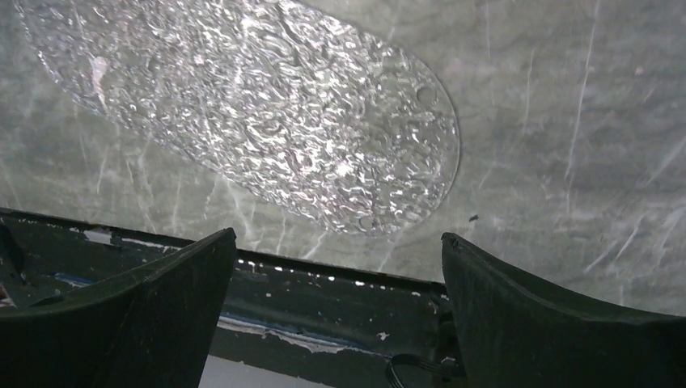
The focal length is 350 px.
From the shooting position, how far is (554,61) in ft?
0.512

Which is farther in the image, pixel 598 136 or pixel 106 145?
pixel 106 145

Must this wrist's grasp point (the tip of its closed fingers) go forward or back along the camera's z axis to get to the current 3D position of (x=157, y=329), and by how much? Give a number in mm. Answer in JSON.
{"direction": "back", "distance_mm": 60}

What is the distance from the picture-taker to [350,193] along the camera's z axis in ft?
0.704

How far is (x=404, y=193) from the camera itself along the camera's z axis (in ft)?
0.670

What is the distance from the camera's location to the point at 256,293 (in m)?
0.276

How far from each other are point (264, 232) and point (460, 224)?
0.436 ft

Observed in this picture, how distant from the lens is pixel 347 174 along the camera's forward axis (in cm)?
21.0

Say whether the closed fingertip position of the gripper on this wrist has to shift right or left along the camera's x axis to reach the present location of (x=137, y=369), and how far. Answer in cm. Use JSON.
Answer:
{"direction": "left", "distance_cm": 4.4}

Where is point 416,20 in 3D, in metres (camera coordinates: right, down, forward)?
(0.032, -0.081, 0.165)

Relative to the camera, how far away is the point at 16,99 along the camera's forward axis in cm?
26.3

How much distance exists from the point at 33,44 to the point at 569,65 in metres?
0.327

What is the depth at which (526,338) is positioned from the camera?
0.075m

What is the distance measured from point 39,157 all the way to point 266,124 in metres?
0.217

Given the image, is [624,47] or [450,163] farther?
[450,163]

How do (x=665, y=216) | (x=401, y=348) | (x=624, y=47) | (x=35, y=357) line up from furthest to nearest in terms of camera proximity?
(x=401, y=348) > (x=665, y=216) > (x=624, y=47) > (x=35, y=357)

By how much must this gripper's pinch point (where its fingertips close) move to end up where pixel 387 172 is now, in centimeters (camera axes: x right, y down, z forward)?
(2.8, -3.0, 5.3)

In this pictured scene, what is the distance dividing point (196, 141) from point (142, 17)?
7.7cm

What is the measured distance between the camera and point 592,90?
0.156 metres

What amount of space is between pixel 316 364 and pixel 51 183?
27.1 cm

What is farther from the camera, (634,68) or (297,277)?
(297,277)

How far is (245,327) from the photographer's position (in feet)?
0.954

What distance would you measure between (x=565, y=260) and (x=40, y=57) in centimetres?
36.0

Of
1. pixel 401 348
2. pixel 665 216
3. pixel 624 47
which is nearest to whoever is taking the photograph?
pixel 624 47

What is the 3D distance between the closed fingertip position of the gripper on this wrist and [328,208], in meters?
0.076

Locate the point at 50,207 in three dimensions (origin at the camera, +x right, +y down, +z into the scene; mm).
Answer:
(-266, 13, 308)

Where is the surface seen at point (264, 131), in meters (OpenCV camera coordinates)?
(-0.051, -0.037, 0.213)
